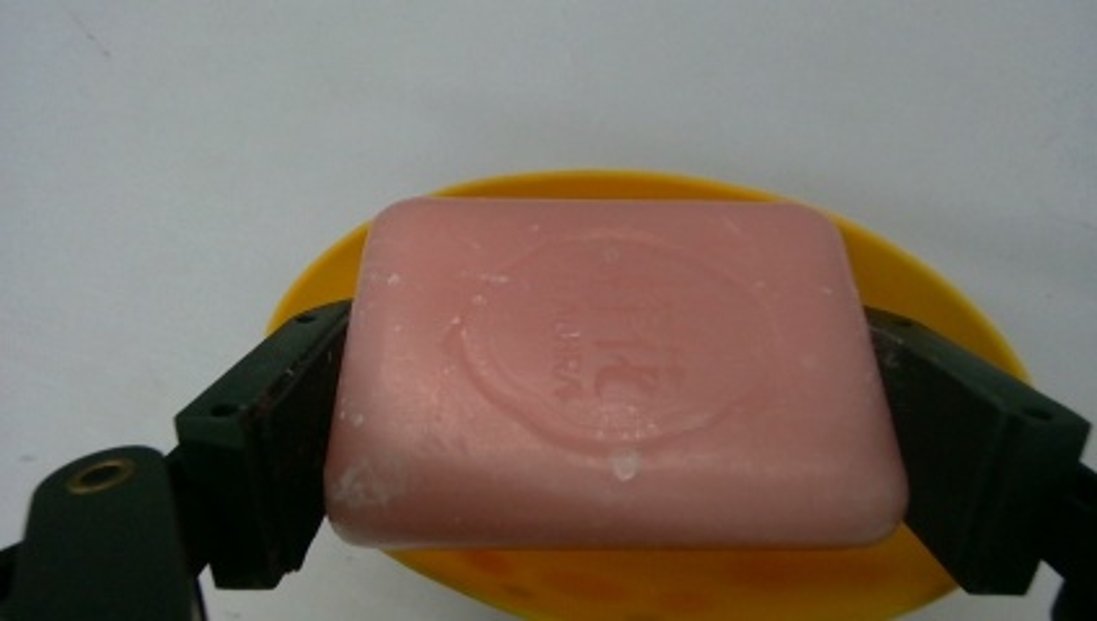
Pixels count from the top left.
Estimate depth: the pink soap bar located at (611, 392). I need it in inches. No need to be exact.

about 3 in

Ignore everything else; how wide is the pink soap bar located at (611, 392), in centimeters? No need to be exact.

about 5 cm

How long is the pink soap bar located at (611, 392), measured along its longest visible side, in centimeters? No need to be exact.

about 7 cm

